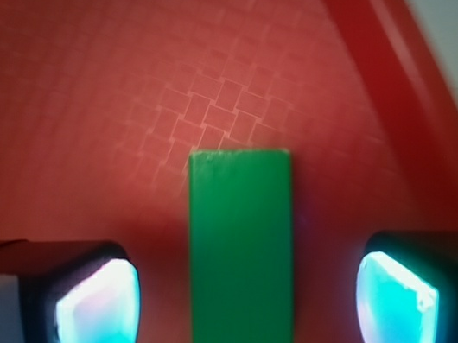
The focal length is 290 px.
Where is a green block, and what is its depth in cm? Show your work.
Position in the image: (240, 188)
Opposite edges: (190, 256), (292, 255)
Span in the image = sqrt((292 - 190)^2 + (256 - 255)^2) = 102 px
Real span ≈ 3.0 cm
Distance from the camera = focal length * real span / span in the image = 290 * 3.0 / 102 = 8.5 cm
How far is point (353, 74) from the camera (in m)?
0.099
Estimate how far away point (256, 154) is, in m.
0.084
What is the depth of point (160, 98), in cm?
10.2
